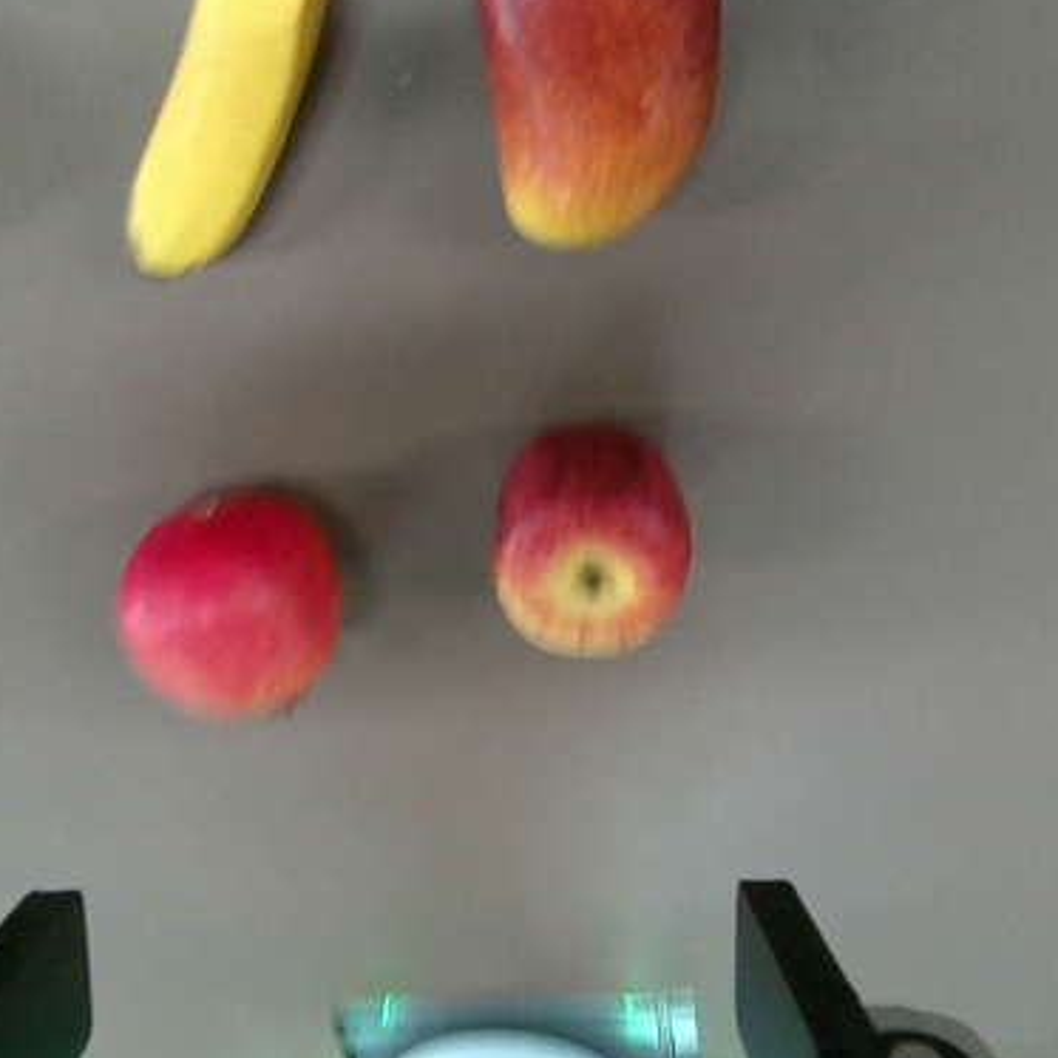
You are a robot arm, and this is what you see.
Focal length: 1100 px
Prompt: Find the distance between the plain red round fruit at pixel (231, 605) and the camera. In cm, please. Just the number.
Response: 37.3

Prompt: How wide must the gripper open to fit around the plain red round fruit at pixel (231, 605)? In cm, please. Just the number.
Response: 7.9

